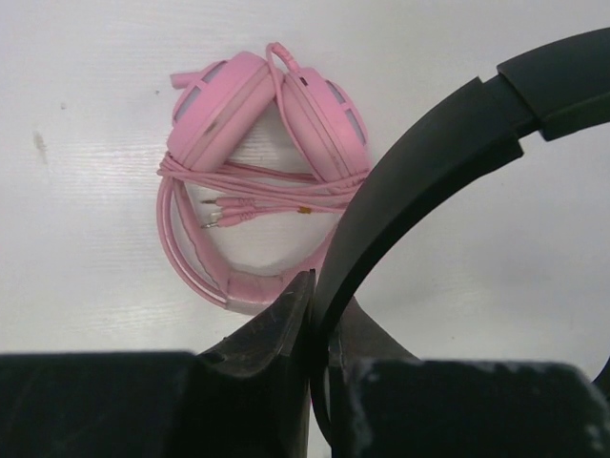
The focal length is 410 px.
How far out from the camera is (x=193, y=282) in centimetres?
36.9

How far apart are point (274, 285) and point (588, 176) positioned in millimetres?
372

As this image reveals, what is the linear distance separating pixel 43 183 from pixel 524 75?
1.282ft

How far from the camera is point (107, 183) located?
0.370m

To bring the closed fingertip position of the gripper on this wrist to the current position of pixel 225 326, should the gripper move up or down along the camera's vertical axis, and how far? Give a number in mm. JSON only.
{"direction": "down", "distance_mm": 75}

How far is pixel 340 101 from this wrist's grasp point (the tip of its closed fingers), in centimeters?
19.7

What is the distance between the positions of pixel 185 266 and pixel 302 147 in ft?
0.512

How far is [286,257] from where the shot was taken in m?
0.401

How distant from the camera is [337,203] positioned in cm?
33.9

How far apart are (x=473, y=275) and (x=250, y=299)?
0.242 meters

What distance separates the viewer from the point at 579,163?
1.439 feet

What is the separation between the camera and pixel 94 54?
0.356 meters

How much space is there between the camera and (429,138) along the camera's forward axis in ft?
0.243

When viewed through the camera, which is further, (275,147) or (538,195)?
(538,195)

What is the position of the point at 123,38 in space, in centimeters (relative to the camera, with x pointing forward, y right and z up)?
(35.7, -15.1, 15.9)

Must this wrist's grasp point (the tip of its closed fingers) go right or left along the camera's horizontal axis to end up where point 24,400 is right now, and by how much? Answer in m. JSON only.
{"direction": "left", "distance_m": 0.030}

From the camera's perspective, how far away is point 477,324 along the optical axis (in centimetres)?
44.3

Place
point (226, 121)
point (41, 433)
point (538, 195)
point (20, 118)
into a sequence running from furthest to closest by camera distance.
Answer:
point (538, 195) → point (20, 118) → point (226, 121) → point (41, 433)

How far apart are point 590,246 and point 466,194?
176mm

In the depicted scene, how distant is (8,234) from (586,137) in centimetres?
57.7

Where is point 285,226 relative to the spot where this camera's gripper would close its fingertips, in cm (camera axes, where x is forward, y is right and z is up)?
(24.8, -2.5, 2.0)

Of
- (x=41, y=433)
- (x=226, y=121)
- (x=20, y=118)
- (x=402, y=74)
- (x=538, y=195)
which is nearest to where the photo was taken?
(x=41, y=433)

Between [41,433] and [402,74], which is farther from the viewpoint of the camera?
[402,74]

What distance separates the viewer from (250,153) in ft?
1.261

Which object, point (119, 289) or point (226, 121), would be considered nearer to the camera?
point (226, 121)

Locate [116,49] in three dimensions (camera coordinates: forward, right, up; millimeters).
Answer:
(358, -156, 150)

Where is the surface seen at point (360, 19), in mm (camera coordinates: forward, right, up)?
(384, 53, 196)
